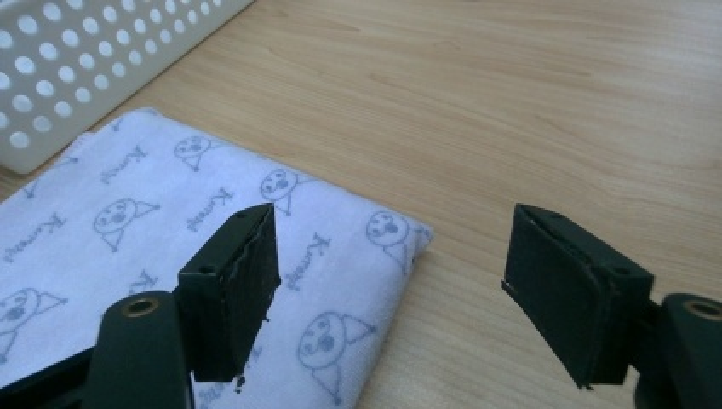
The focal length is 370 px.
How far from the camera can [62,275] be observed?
0.509 feet

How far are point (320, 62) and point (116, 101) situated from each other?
0.147 m

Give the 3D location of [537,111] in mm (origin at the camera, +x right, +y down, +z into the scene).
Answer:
(112, -59, 234)

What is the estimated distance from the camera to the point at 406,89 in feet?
0.835

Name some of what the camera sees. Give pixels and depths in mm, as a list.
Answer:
- cloth [171,230]: 166 mm

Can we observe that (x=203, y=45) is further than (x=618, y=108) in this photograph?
Yes

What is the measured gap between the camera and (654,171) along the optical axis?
7.90 inches

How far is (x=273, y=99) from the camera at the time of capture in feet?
0.842

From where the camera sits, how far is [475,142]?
0.221m

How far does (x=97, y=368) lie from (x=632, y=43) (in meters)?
0.351

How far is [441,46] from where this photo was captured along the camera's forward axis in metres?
0.282

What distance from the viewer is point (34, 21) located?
19.8 cm

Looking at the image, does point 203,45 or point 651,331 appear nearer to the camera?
point 651,331

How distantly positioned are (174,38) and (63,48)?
0.079 metres

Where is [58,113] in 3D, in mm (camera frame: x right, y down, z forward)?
(-188, -57, 229)

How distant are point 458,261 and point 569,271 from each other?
0.103m

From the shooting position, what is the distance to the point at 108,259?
0.520ft

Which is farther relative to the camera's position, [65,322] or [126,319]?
[65,322]
